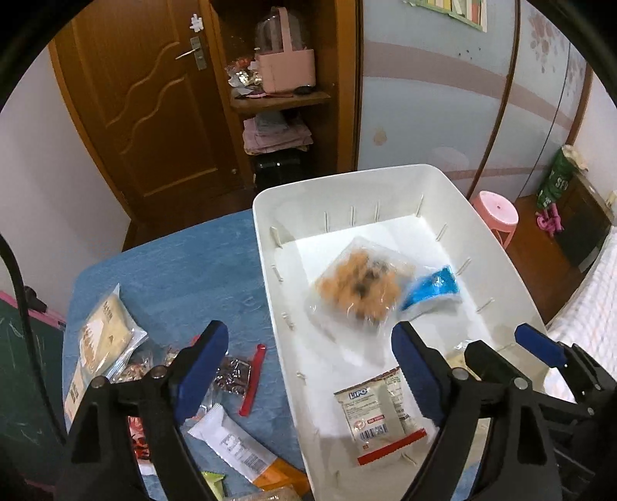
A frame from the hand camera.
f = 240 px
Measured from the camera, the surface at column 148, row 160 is 105.9 centimeters away.
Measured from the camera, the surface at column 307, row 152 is 95.6 centimeters away.
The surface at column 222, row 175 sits 132.2 centimeters from the camera.
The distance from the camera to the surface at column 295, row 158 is 93.1 centimeters.
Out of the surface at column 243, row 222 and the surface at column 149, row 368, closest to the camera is the surface at column 149, row 368.
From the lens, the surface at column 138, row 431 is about 14.0 centimeters away.
